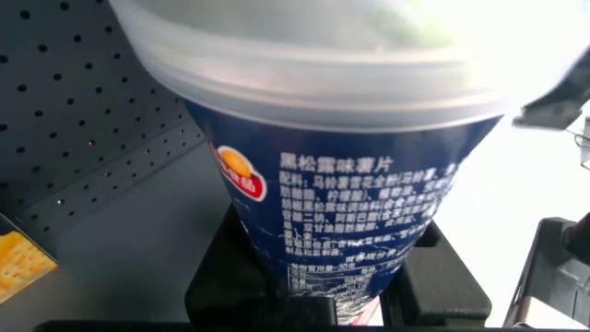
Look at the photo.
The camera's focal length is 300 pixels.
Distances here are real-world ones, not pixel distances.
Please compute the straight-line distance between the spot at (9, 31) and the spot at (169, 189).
0.213 metres
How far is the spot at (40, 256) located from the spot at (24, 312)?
0.050 metres
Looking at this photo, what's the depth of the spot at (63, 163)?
0.275 metres
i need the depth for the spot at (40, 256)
0.268 metres
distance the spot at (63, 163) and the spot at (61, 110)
0.056 metres
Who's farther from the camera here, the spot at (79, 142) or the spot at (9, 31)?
the spot at (79, 142)
